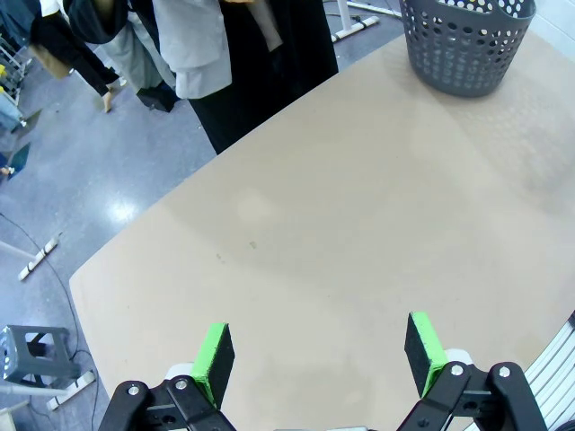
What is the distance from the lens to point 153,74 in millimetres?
1805

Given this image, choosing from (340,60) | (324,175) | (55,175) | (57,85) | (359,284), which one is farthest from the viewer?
(57,85)

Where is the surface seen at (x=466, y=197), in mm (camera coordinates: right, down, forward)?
(271, -33, 435)

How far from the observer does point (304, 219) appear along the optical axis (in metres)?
0.48

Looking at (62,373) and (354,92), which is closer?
(354,92)

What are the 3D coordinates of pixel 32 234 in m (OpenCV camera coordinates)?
(-1.824, 0.113, 1.840)

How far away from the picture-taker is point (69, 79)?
250.4cm

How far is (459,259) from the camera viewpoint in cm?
40.7

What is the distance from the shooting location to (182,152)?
172.6 cm

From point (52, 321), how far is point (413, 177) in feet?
6.69

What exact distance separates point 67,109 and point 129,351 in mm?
2728

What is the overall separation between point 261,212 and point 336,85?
0.917ft

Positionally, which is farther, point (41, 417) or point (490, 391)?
point (41, 417)

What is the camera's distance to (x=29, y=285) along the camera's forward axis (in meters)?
1.69

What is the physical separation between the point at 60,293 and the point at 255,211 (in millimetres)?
1754

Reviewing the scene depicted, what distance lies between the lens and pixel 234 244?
1.631ft

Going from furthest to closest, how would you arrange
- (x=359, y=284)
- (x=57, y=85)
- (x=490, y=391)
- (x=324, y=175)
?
1. (x=57, y=85)
2. (x=324, y=175)
3. (x=359, y=284)
4. (x=490, y=391)

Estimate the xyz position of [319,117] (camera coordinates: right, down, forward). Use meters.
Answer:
(0.059, -0.179, 0.548)

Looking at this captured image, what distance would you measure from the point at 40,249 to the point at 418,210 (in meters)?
2.29

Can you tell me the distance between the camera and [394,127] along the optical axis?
0.51 meters

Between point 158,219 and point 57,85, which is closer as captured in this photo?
point 158,219

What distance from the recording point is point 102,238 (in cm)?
164.7

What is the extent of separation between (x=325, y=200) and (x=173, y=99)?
1779 mm
